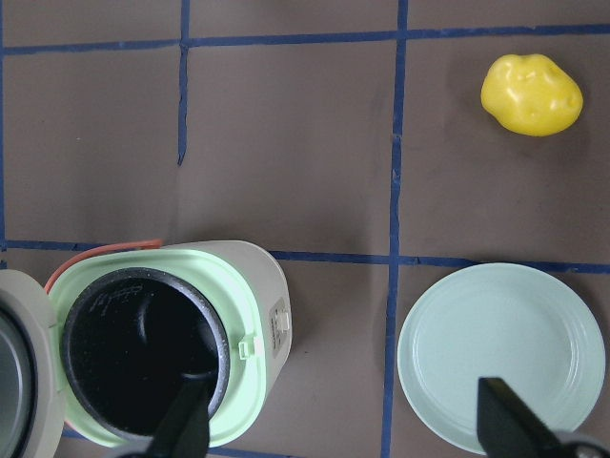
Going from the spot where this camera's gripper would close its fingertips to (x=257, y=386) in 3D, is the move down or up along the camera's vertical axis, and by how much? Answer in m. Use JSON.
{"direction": "down", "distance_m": 0.063}

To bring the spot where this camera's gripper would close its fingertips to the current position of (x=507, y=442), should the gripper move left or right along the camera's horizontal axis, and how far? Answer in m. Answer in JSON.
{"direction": "right", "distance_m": 0.045}

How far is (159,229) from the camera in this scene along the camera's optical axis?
0.529 metres

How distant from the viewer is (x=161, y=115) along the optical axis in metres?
0.523

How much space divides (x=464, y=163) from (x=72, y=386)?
0.415 metres

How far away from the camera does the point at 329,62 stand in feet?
1.599

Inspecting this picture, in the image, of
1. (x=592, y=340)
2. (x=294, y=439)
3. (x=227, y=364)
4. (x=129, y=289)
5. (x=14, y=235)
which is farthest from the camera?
(x=14, y=235)

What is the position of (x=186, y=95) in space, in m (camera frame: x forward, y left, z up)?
(0.517, 0.141, 0.155)

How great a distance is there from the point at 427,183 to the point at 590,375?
0.253 meters

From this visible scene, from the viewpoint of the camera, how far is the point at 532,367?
0.461 meters

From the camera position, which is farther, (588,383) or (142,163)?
(142,163)

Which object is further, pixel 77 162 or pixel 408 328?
pixel 77 162

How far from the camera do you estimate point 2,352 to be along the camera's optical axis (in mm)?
307

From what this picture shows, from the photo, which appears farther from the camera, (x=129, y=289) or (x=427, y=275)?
(x=427, y=275)

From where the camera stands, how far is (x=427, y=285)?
48.1 cm

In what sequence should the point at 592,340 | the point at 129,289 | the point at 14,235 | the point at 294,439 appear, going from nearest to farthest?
the point at 129,289 < the point at 592,340 < the point at 294,439 < the point at 14,235

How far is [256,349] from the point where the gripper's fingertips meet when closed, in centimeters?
18.7

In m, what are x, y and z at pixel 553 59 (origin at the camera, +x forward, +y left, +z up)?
(0.448, -0.250, 0.172)

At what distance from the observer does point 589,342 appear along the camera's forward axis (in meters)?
0.444

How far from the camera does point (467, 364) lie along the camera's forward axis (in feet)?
1.545

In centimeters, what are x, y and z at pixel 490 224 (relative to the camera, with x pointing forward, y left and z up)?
(46.7, -19.3, 0.5)

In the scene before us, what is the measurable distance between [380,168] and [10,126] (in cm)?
46.7

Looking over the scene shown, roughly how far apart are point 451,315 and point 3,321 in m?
0.399

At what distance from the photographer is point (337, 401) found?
0.503 meters

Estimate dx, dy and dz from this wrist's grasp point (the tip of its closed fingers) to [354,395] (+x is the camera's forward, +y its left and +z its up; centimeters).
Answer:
(34.0, -4.1, -13.0)

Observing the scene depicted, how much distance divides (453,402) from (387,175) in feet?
0.832

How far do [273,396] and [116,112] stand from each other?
1.264 feet
